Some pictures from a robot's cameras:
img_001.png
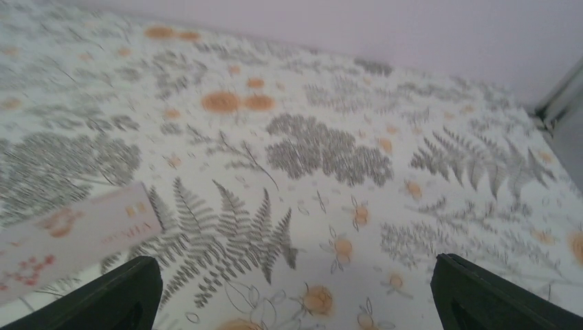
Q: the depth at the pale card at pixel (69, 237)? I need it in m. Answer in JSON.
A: {"value_m": 0.195}
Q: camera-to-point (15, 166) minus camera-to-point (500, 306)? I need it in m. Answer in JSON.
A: {"value_m": 0.163}
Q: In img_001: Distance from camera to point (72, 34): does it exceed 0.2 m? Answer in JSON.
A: {"value": true}
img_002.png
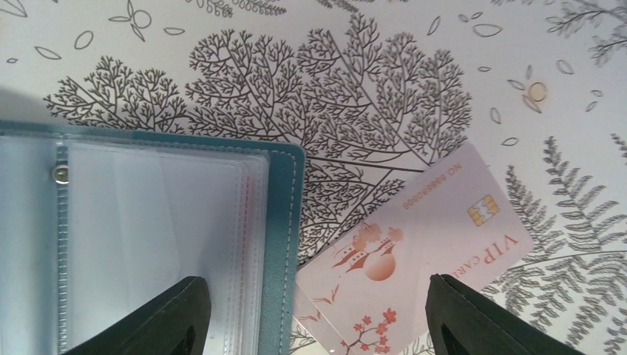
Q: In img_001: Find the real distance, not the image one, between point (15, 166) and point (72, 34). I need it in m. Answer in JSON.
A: {"value_m": 0.231}
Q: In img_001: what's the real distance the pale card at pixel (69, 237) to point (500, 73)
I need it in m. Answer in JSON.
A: {"value_m": 0.522}
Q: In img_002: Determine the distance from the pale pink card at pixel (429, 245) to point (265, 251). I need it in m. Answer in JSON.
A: {"value_m": 0.064}
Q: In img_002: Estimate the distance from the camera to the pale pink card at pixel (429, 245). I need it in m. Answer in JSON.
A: {"value_m": 0.126}
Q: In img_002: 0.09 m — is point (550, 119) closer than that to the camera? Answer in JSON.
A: {"value": false}
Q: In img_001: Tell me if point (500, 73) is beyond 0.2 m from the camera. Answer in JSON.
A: {"value": true}
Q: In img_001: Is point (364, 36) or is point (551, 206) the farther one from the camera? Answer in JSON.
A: {"value": "point (364, 36)"}
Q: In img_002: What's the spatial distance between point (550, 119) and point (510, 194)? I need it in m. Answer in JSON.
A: {"value_m": 0.034}
